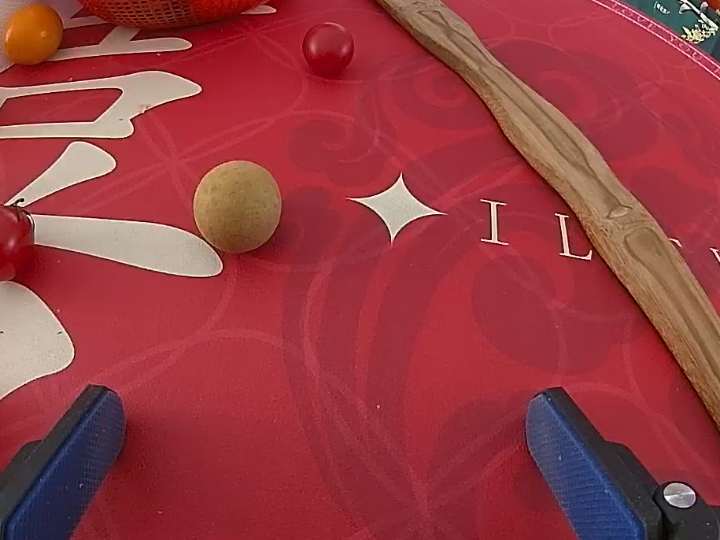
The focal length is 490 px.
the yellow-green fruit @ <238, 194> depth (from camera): 5.0in
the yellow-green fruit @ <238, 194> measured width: 0.9in
